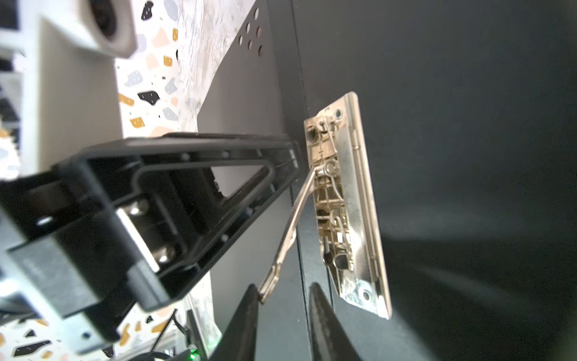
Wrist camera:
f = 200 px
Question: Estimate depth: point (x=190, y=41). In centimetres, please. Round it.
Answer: 35 centimetres

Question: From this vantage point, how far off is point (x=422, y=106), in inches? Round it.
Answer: 3 inches

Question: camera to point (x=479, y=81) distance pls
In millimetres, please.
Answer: 62 millimetres

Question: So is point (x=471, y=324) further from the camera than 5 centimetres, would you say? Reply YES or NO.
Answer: YES

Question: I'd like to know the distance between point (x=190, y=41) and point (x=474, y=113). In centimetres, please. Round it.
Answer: 42 centimetres

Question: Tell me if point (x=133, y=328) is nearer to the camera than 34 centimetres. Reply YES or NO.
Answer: NO

